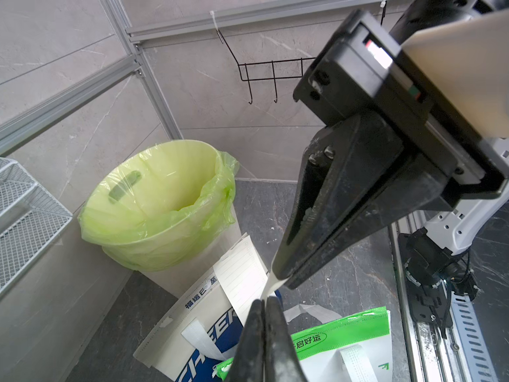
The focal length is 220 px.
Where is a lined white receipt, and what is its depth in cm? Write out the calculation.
Position in the image: (240, 274)
Endpoints: (224, 291), (263, 270)
Size in pixels = √((263 - 224)² + (291 - 270)²) = 44 px
Real size ≈ 6.9 cm
Distance = focal length × real size / size in pixels = 220 × 6.9 / 44 = 34.5 cm
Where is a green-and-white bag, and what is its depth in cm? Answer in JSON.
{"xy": [343, 349], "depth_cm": 24.9}
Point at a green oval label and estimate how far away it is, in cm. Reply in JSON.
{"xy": [308, 341], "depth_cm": 24.2}
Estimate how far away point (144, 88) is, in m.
0.700
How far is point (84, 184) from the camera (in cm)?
53.8
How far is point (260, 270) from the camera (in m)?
0.360
